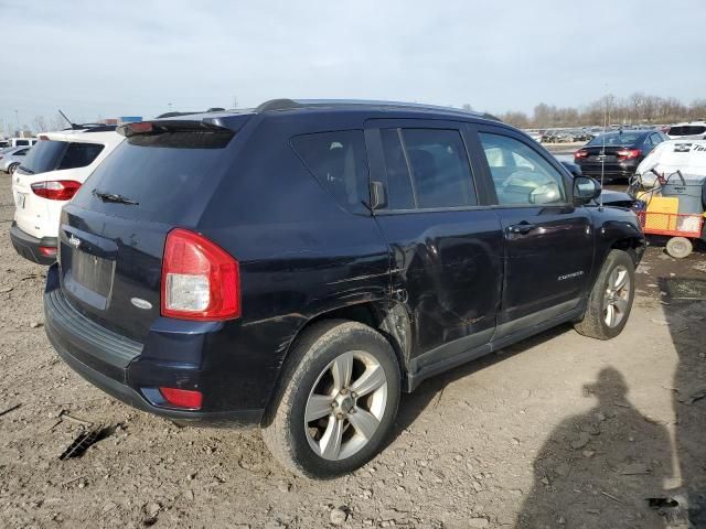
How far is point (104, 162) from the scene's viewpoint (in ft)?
10.7

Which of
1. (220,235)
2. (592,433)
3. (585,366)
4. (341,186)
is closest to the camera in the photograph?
(220,235)

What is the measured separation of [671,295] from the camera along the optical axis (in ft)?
20.1

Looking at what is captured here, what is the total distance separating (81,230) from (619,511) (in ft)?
9.87

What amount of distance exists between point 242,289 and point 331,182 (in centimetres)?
77

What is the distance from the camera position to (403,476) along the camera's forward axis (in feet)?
9.64

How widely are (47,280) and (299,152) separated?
185cm

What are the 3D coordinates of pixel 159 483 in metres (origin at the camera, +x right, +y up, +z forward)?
(-0.99, -1.12, 2.84)

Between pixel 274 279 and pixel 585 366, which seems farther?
pixel 585 366

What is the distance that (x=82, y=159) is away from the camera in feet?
19.2

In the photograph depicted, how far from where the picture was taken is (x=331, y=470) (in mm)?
2842

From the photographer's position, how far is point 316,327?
2688mm

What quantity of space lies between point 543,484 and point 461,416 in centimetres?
76

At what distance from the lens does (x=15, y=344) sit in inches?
179

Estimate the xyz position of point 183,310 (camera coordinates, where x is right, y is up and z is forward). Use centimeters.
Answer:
(-72, -19, 235)

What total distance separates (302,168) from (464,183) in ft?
4.05

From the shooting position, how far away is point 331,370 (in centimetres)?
278

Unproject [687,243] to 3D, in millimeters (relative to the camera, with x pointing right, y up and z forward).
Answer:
(4705, 302, 7805)

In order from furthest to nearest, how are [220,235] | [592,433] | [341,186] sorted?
[592,433] → [341,186] → [220,235]

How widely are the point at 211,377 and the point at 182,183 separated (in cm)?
89

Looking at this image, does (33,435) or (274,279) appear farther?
(33,435)

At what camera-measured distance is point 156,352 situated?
2373mm
